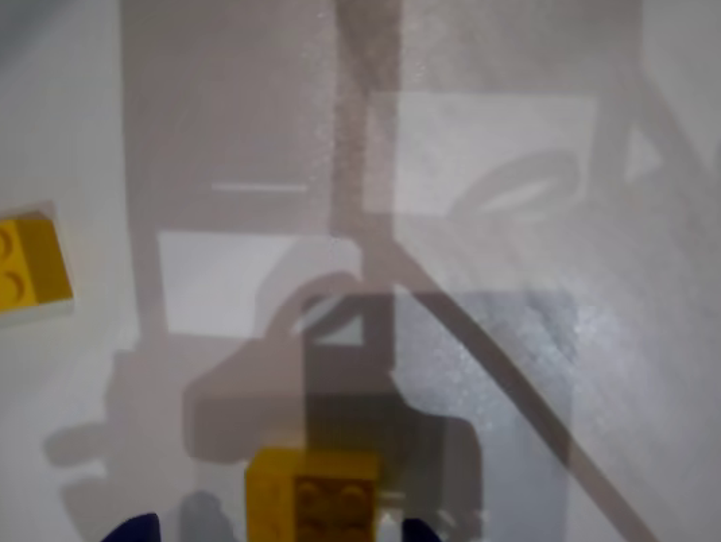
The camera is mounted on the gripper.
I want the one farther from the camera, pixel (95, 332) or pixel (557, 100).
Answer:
pixel (95, 332)
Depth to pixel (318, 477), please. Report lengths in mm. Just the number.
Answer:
87
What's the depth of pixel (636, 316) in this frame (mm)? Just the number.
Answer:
83
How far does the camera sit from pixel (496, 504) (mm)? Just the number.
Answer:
93
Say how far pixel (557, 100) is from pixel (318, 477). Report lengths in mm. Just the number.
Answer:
81
